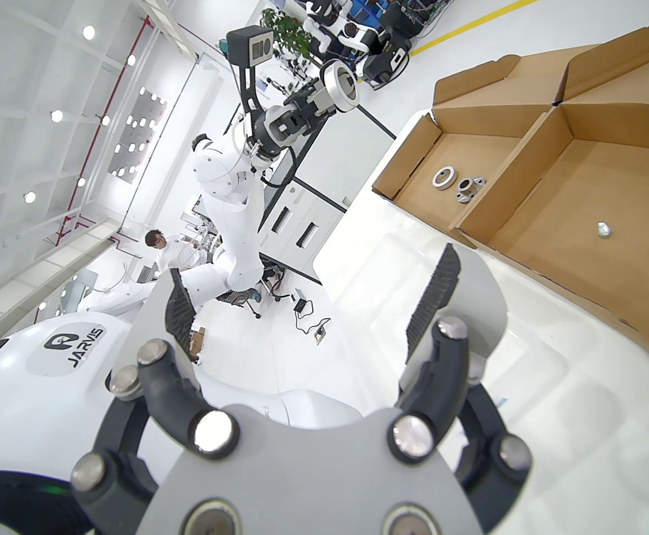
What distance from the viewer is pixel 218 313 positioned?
4587 mm

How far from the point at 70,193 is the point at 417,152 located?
6.084 m

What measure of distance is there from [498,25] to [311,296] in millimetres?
2644

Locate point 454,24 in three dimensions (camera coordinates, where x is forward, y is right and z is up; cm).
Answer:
(233.7, 126.5, 235.9)

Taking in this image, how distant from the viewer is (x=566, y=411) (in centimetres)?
26.0

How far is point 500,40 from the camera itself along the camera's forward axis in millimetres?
1708

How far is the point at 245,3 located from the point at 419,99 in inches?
141.66

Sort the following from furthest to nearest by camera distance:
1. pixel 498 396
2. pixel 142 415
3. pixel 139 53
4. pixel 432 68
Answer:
pixel 139 53
pixel 432 68
pixel 498 396
pixel 142 415

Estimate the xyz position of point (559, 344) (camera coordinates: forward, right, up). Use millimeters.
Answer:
(288, 261, -88)

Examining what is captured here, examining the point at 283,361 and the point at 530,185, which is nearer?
the point at 530,185

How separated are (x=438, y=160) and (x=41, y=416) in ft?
2.494

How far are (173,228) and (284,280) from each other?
11.383 feet

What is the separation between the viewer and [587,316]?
10.82 inches

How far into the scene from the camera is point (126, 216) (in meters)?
4.984

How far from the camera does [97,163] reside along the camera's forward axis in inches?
168.83

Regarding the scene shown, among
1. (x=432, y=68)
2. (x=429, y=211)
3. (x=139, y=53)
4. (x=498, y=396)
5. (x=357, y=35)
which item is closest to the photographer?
(x=498, y=396)

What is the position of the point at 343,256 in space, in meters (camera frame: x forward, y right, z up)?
(0.765, 0.044, 0.027)

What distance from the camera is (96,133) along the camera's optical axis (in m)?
4.118

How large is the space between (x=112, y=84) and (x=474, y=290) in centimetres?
605.3

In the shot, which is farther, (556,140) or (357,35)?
(357,35)

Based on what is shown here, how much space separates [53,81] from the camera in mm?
2887

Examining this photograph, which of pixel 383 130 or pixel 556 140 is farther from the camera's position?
pixel 383 130

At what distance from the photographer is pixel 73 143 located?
3777mm
